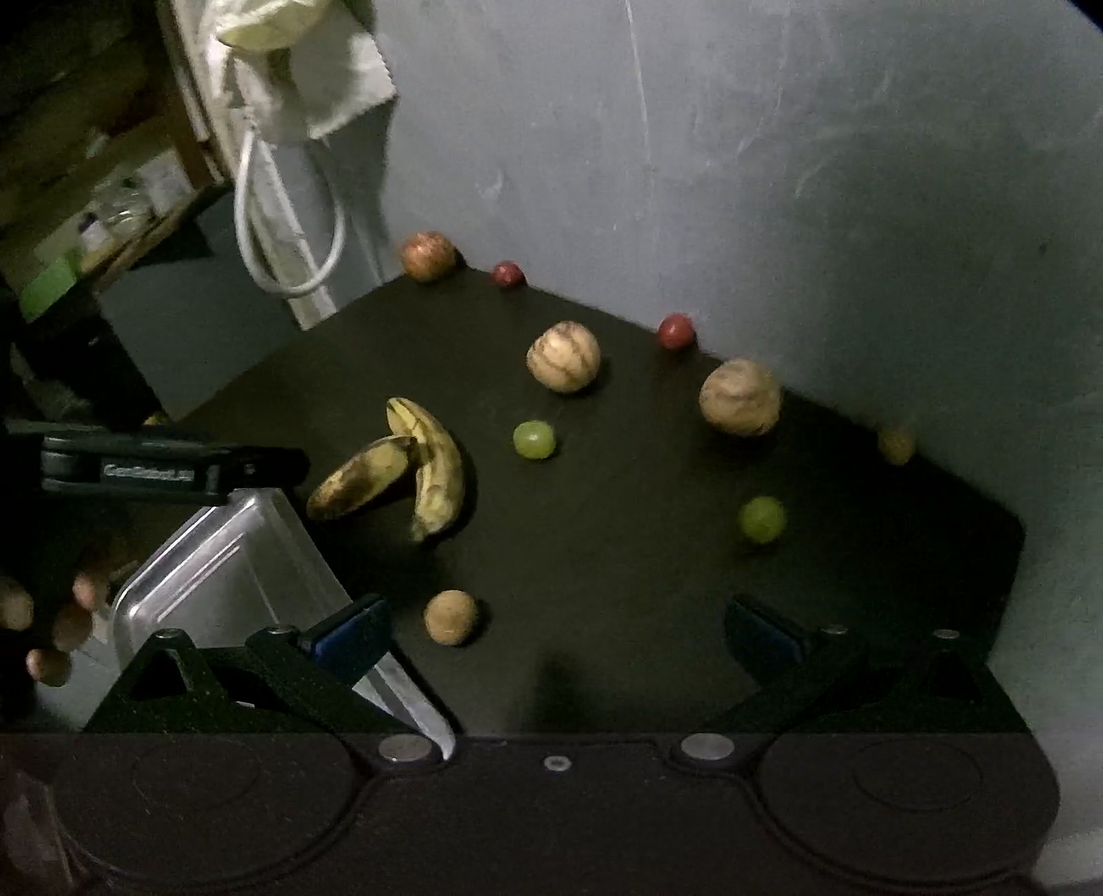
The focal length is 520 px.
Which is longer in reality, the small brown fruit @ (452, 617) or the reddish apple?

the reddish apple

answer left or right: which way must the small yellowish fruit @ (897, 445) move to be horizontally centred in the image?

left

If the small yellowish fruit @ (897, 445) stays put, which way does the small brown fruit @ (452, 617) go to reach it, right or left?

right

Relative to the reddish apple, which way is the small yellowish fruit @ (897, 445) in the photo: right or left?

right

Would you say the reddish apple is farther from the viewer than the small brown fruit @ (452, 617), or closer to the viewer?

farther

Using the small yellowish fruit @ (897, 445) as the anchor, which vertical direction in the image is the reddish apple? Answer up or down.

up

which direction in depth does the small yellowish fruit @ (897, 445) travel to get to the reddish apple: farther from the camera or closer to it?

farther

